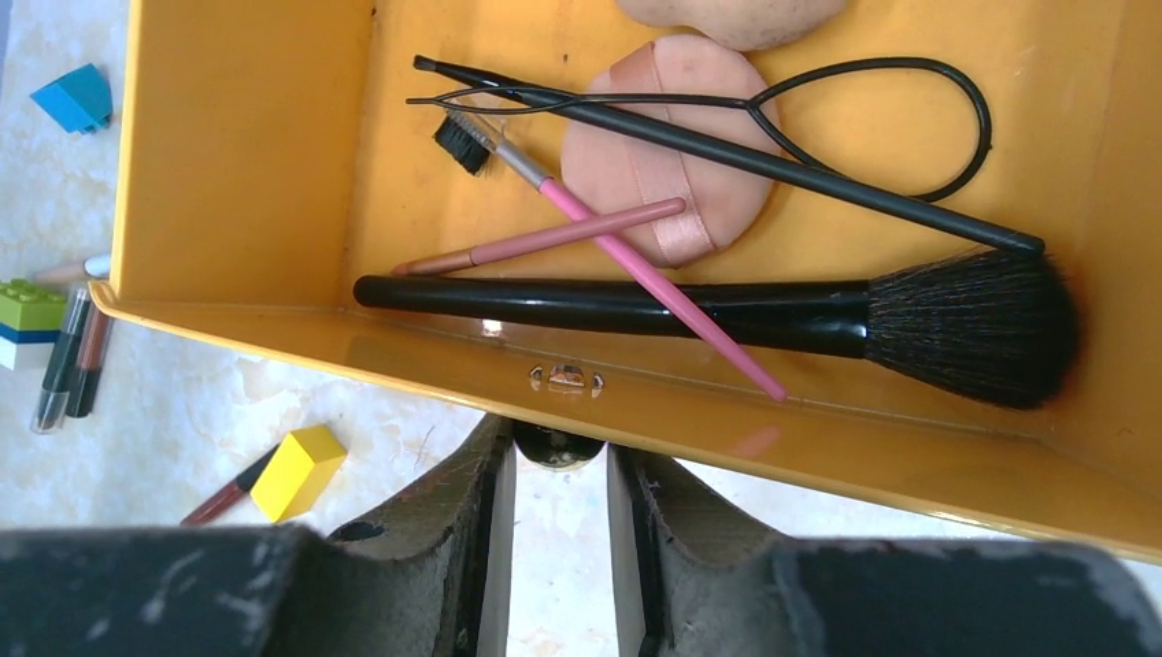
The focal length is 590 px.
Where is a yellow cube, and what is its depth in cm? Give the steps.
Position in the image: (304, 464)
Edges: (272, 455), (320, 489)
Apparent size = sqrt((320 - 272)^2 + (489 - 455)^2) = 59 px
Real size: about 3.2 cm
Distance = focal length * real size / apparent size = 590 * 3.2 / 59 = 32.0 cm
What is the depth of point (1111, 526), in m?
0.092
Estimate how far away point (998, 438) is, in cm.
13.5
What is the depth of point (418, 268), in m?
0.187
